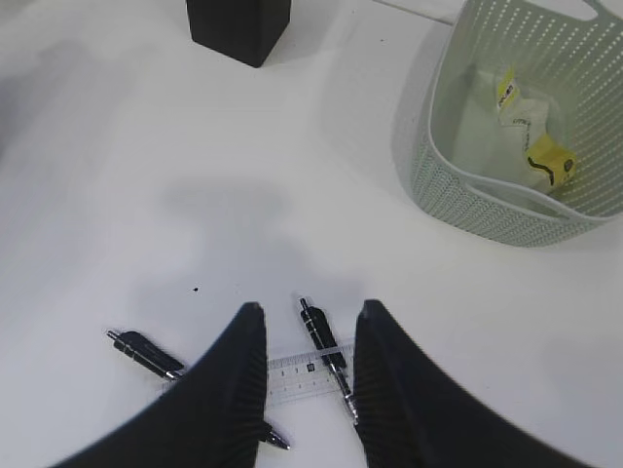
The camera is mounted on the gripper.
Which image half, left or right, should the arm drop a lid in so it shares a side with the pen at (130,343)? left
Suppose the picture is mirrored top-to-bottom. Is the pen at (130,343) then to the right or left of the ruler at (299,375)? left
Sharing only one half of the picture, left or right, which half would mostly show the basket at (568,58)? right
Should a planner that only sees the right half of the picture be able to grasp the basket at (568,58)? yes
